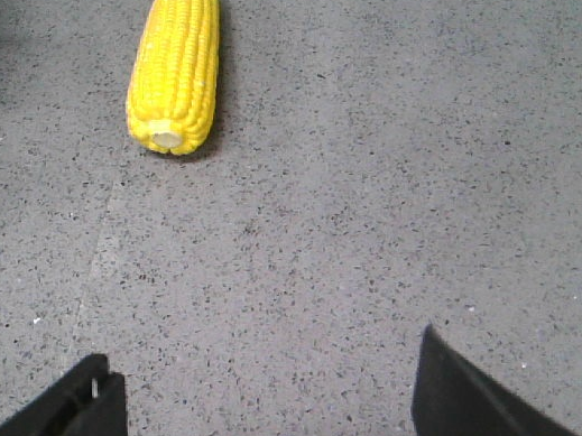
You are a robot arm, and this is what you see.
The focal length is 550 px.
how far r the fingers from the corn
a. 376 mm
b. 234 mm
-> b
